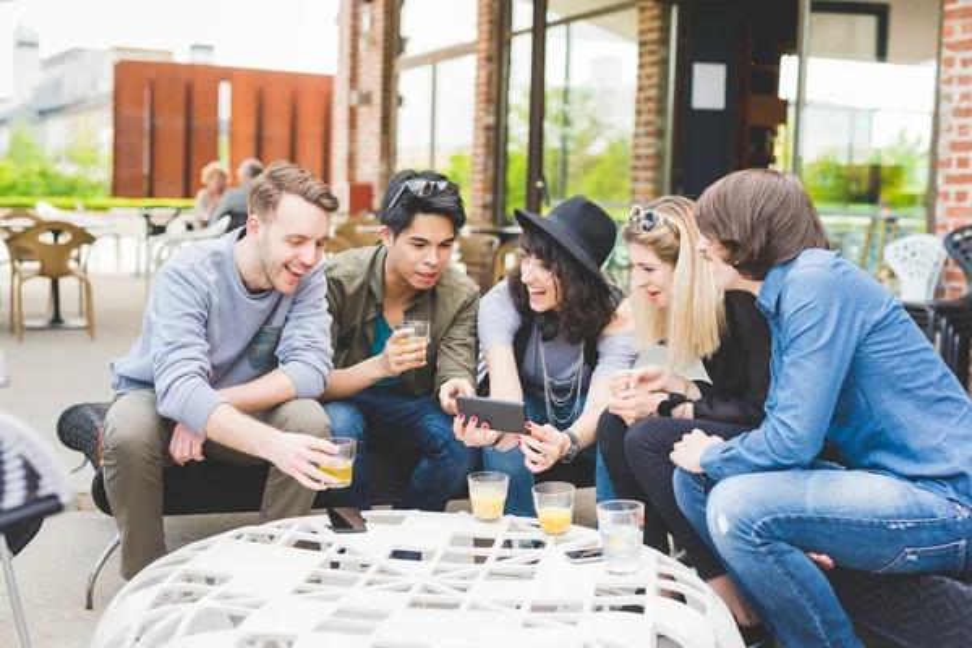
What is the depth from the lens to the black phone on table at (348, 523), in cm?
235.0
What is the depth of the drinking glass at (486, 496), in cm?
239.6
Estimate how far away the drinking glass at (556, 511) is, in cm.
230.3
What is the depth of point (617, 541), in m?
2.098
